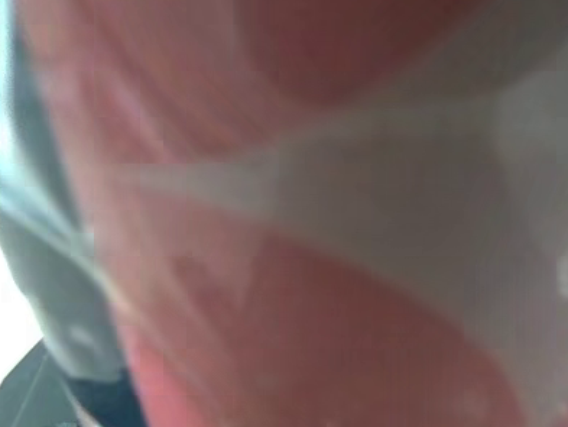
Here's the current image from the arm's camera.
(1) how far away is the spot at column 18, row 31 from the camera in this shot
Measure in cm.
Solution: 4.1cm
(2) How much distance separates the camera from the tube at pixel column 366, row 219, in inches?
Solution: 1.7in
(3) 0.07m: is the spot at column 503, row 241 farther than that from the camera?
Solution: no
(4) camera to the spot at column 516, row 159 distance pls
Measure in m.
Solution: 0.043m
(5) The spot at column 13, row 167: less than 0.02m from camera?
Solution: no
